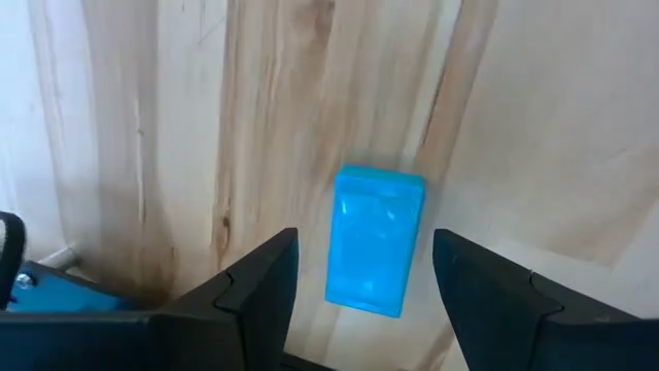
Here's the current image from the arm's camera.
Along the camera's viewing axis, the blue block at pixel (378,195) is 5.5 inches out.
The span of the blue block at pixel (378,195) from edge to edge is 1.5 inches.
